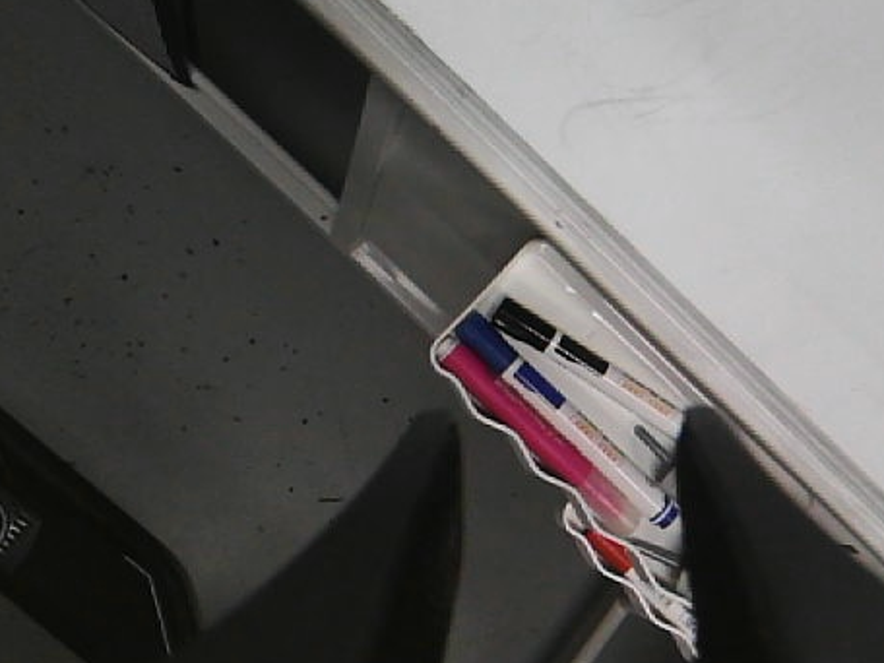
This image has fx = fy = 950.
What's the approach distance from the fingertips to the marker at [518, 320]? Reply in plain English.
Answer:
331 mm.
Which way should I jog the tool to line it up with the marker at [518, 320], left or right? Reply in plain English.
Answer:
Left, as far as I can tell.
